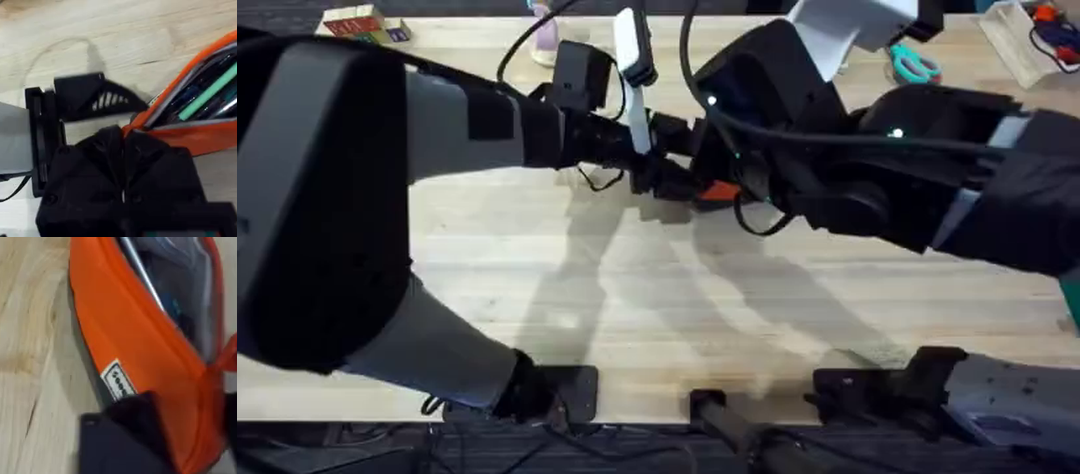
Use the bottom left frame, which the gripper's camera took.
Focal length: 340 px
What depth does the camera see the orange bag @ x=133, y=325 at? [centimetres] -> 20.6 centimetres
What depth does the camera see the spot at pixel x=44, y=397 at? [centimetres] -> 25.9 centimetres
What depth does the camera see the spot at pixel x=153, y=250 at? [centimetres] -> 29.7 centimetres
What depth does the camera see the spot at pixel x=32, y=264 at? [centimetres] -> 33.1 centimetres
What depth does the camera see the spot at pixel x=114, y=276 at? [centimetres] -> 21.0 centimetres
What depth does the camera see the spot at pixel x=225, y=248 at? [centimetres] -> 37.7 centimetres
